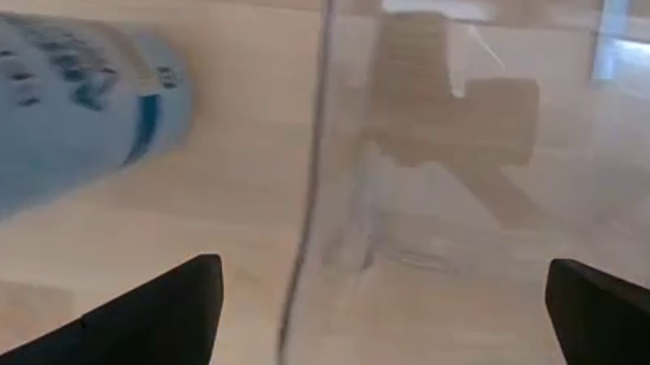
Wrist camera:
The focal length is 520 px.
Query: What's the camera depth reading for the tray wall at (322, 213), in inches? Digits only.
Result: 8.8
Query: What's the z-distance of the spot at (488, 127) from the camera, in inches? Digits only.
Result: 8.1
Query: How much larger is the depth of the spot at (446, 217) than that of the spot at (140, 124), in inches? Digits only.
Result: 1.6
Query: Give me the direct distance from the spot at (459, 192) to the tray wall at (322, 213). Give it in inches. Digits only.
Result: 2.3
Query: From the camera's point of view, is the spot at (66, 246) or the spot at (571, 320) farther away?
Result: spot at (66, 246)
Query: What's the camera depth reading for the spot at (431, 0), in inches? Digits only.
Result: 7.7
